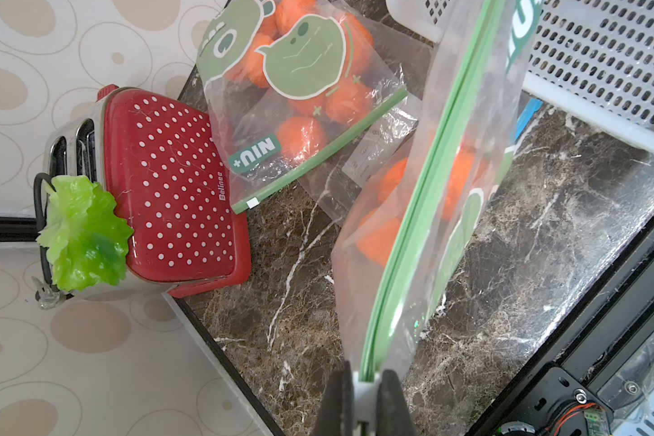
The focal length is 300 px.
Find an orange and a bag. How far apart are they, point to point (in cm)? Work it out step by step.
Orange: pixel (300, 132), depth ≈ 38.8 cm
Bag: pixel (300, 85), depth ≈ 38.3 cm
Gap across the image ≈ 5.5 cm
Depth gap = 38.8 - 38.3 = 0.5 cm
Total distance = √(gap across the image² + depth gap²) = √(5.5² + 0.5²) = 5.5 cm
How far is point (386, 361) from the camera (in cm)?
9.5
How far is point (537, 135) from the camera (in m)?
0.36
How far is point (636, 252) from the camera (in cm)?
32.2
